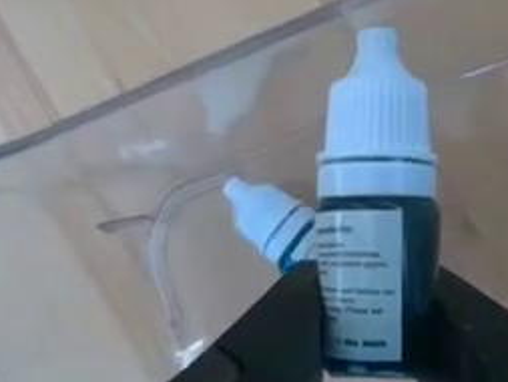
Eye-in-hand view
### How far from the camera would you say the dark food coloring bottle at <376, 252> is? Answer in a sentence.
Relative to the camera, the dark food coloring bottle at <376, 252> sits at a depth of 9.1 cm.

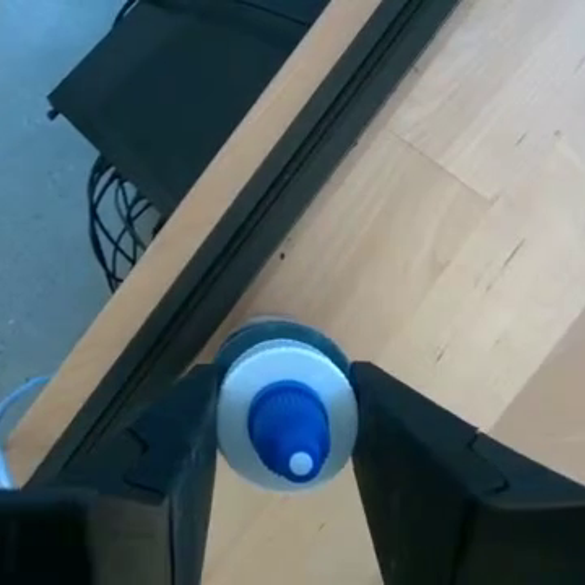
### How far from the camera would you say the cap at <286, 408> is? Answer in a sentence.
Relative to the camera, the cap at <286, 408> sits at a depth of 8.7 cm.

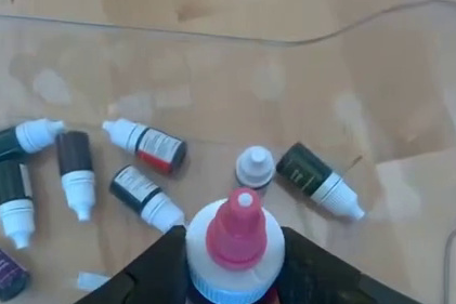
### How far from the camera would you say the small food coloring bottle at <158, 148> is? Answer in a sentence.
Relative to the camera, the small food coloring bottle at <158, 148> sits at a depth of 18.1 cm.

